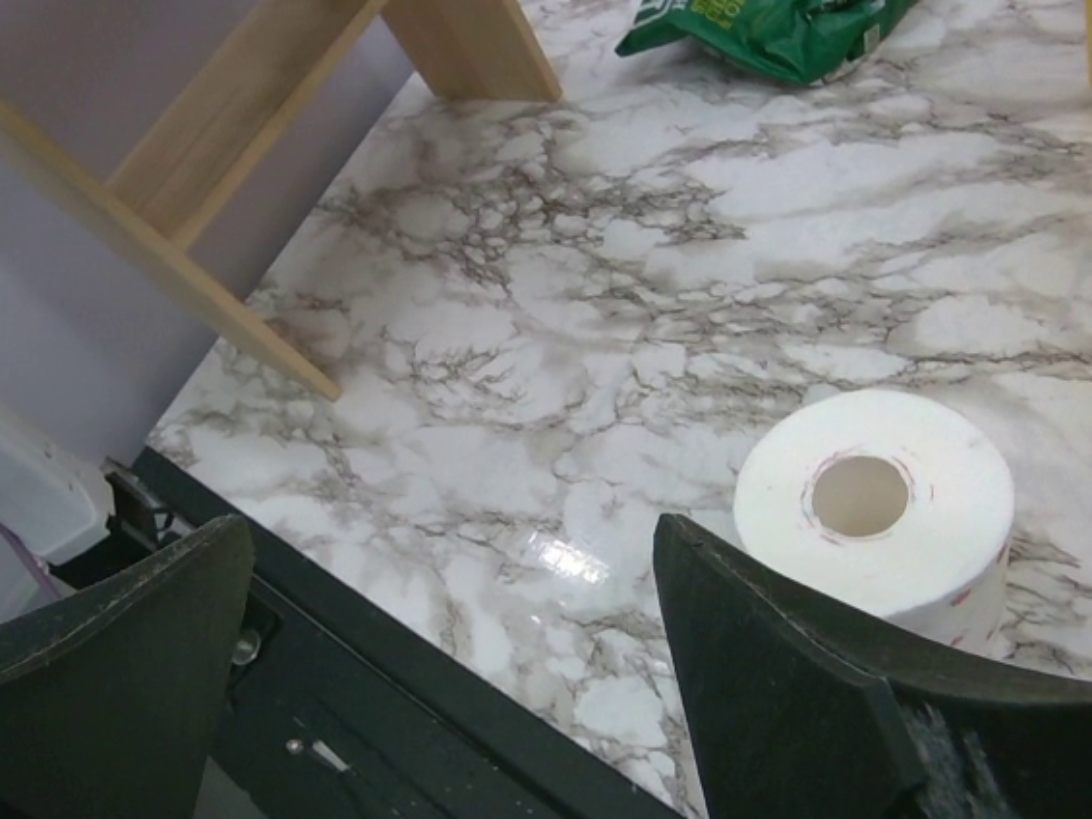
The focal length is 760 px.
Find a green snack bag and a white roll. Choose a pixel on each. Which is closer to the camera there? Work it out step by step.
Green snack bag: at (789, 24), depth ≈ 60.6 cm
White roll: at (874, 497), depth ≈ 33.4 cm
Depths: 33.4 < 60.6
Answer: white roll
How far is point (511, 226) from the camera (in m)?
0.718
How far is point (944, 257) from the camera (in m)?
0.487
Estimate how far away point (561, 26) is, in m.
0.849
